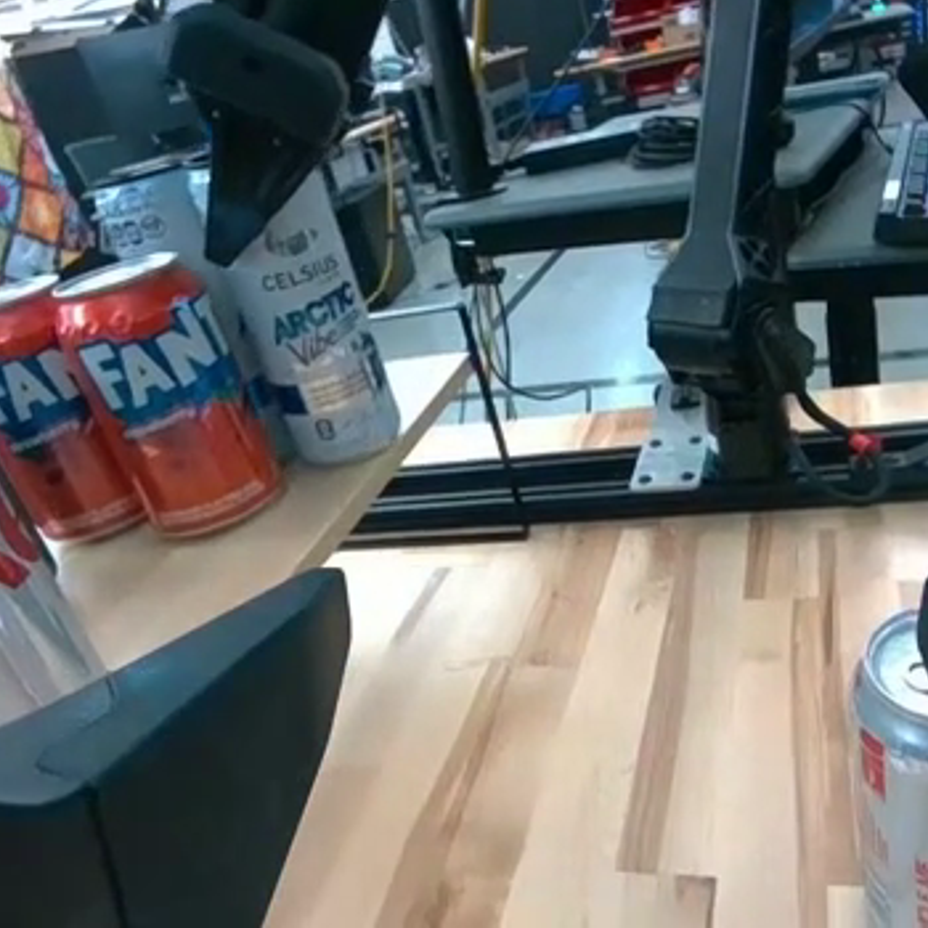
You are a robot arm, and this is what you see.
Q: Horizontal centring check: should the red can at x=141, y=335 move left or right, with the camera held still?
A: Right
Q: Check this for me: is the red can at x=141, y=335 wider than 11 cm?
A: No
